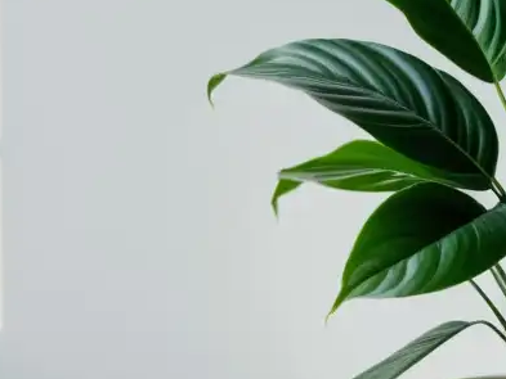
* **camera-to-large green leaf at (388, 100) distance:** 4.4 feet
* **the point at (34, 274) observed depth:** 5.7 feet
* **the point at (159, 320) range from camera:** 5.7 feet
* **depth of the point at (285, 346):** 5.7 feet
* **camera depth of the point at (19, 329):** 5.7 feet
